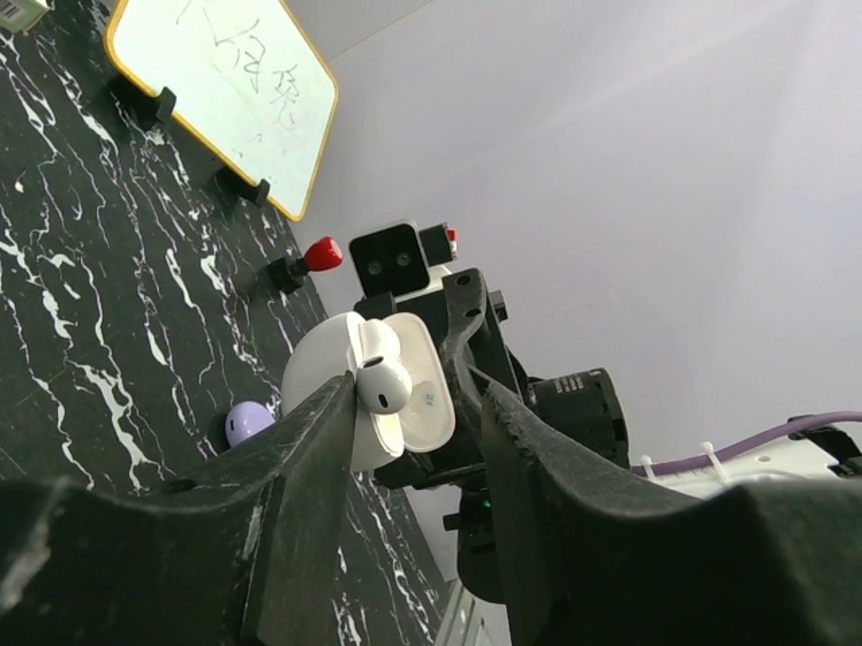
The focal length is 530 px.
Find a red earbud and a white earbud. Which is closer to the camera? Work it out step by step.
Red earbud: pixel (325, 256), depth ≈ 57.5 cm
White earbud: pixel (384, 384), depth ≈ 15.2 cm
Compare the depths: 15.2 < 57.5
Closer: white earbud
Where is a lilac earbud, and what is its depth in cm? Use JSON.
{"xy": [249, 417], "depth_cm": 38.7}
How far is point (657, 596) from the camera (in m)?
0.04
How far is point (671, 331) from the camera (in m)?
0.64
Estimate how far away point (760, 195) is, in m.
0.61
